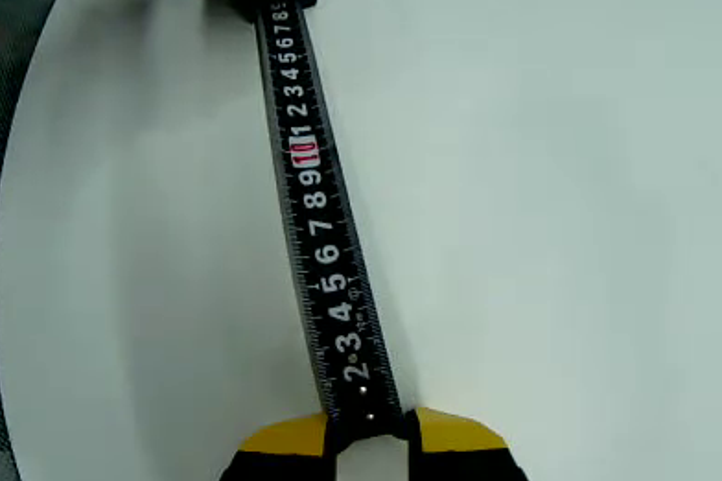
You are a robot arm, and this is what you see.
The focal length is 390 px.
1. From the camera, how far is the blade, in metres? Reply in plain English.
The blade sits about 0.13 m away.
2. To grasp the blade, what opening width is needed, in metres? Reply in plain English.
About 0.02 m, judging by the image.
